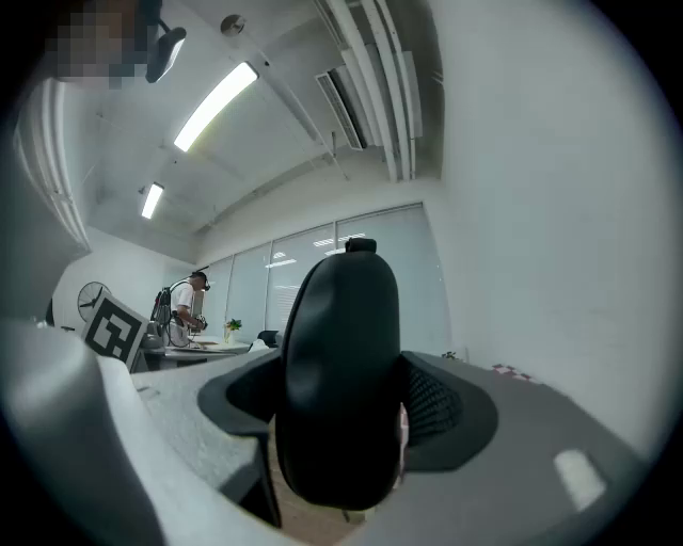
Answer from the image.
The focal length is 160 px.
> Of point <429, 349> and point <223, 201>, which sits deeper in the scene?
Point <223, 201>
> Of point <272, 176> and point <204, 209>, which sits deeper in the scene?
Point <204, 209>
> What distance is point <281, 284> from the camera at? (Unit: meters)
~2.07 m
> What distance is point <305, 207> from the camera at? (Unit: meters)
~2.24 m
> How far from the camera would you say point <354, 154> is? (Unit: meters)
~2.18 m
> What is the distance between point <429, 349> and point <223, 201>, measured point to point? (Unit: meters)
~4.01 m
